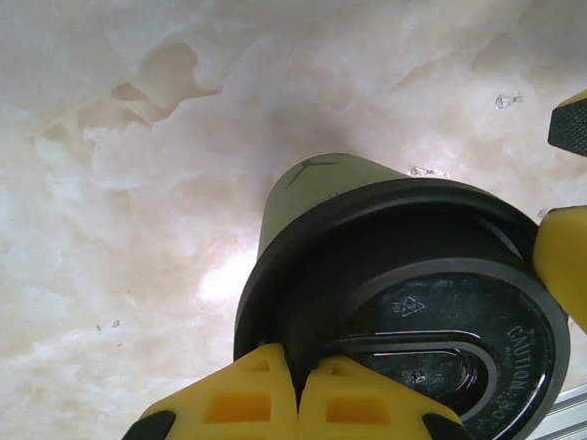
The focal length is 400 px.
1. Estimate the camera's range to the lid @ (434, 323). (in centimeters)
8.7 cm or so.
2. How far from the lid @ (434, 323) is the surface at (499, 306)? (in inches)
My estimate is 0.6 in.
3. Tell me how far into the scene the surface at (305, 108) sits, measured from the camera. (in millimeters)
It's 183 mm away.
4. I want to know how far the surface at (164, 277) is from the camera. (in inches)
Around 8.1 in.
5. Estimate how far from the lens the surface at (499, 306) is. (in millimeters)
87 mm or so.
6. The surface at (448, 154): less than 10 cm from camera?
no
